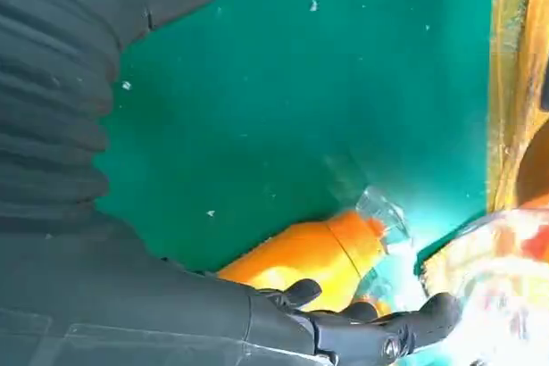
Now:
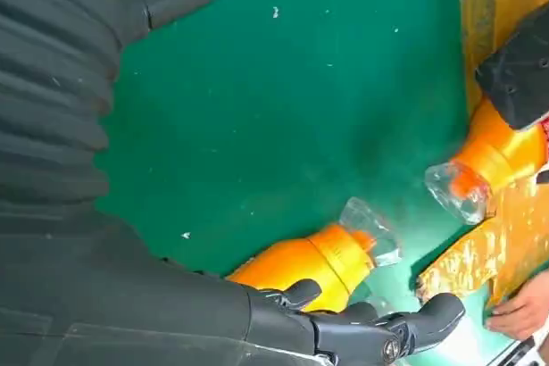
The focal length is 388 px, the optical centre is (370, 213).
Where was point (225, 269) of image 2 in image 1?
[244, 246]
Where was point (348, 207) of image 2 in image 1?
[365, 196]
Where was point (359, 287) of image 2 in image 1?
[369, 273]
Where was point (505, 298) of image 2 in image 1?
hidden
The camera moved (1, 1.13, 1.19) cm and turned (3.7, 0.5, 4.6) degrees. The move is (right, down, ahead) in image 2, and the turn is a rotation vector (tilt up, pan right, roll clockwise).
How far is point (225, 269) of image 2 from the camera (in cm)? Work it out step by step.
Match in image 1: (244, 246)
Lens distortion: small
Without the rotation = (244, 246) rotated by (-3.7, -0.5, -4.6) degrees = (243, 282)
Parallax in x = 243 - 225 = 18 px
Pixels from centre = 243 - 370 = -127 px
Depth = (focal length * move right - pixels from centre * move ahead) / parallax = (388 * 1 - (-127) * 1.19) / 18 = (388 - (-151.13)) / 18 = 539.13 / 18 = 30.0 cm
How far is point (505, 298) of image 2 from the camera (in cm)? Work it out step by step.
Match in image 1: hidden, so can't triangulate
Depth by eye ~ 63.5 cm
